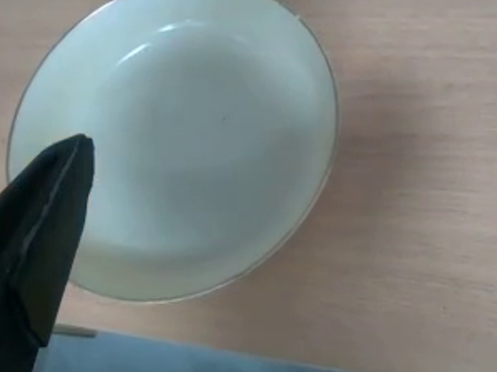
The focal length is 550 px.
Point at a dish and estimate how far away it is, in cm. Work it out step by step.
Position in the image: (172, 140)
Opposite edges: (97, 8), (260, 263)
Span in pixels = sqrt((260 - 97)^2 + (263 - 8)^2) = 303 px
Real span ≈ 12.8 cm
Depth = focal length * real span / span in pixels = 550 * 12.8 / 303 = 23.2 cm
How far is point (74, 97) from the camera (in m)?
0.239
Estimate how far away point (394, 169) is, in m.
0.211
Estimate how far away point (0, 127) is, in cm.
25.3
